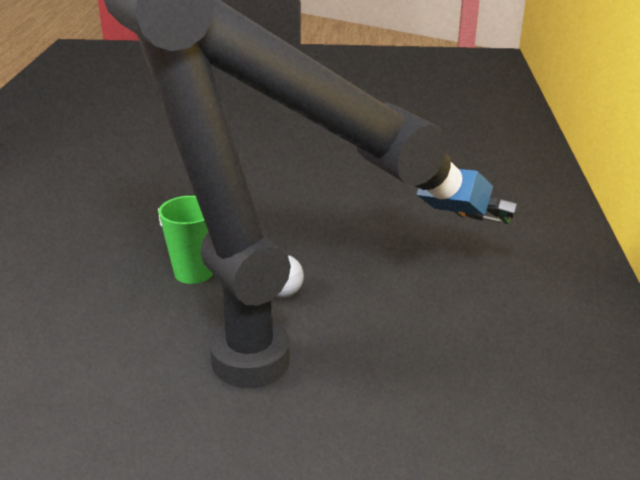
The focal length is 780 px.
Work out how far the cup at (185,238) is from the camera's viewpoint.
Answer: 38.2in
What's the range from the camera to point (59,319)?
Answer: 37.4in
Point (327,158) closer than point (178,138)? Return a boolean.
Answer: False
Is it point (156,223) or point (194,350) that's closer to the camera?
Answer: Point (194,350)
